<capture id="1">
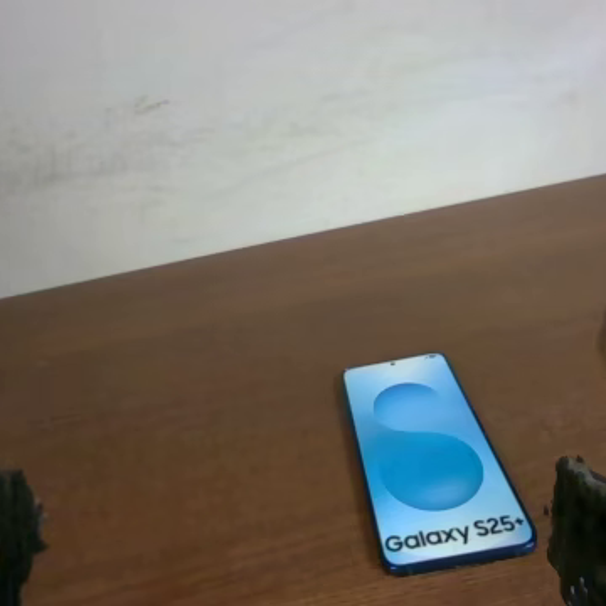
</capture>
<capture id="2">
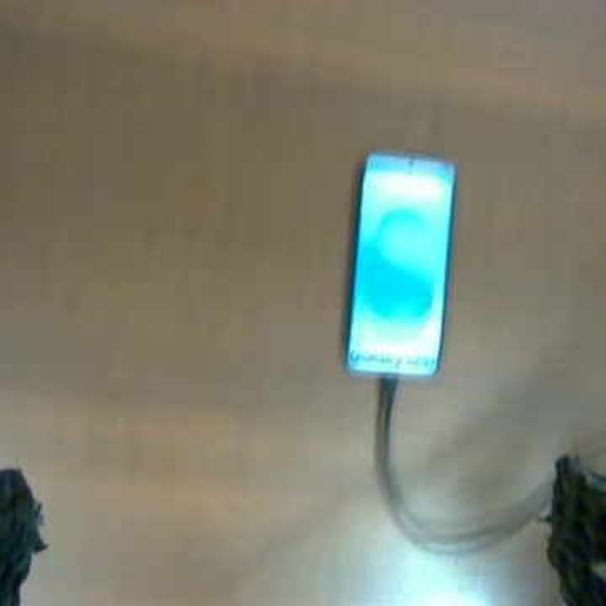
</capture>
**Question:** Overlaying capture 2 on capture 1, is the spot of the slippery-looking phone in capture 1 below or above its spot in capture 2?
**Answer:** below

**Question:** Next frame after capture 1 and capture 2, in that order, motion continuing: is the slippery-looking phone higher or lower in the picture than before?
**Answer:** higher

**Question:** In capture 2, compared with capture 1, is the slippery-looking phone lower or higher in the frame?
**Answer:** higher

